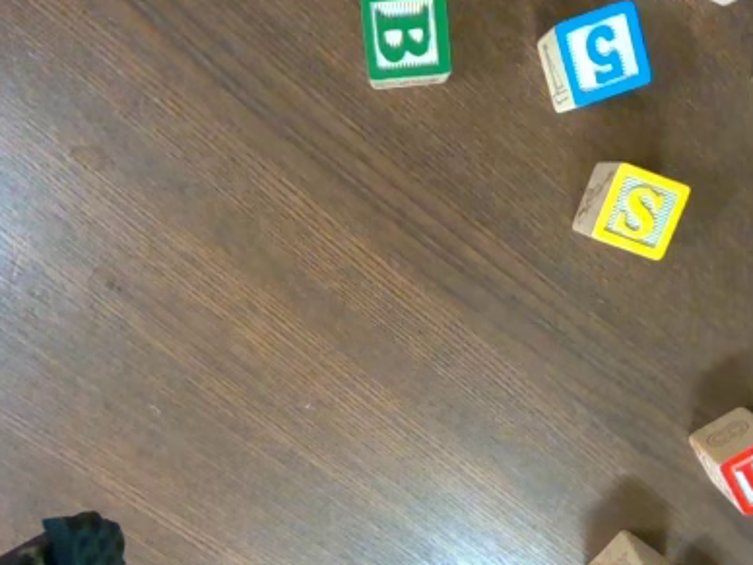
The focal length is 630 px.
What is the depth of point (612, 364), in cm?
28.7
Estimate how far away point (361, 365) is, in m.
0.28
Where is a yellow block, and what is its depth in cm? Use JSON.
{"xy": [647, 200], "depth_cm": 24.0}
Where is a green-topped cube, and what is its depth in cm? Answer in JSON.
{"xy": [404, 10], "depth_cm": 22.0}
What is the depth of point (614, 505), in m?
0.31
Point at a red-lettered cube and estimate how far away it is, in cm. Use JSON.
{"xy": [740, 447], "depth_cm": 27.2}
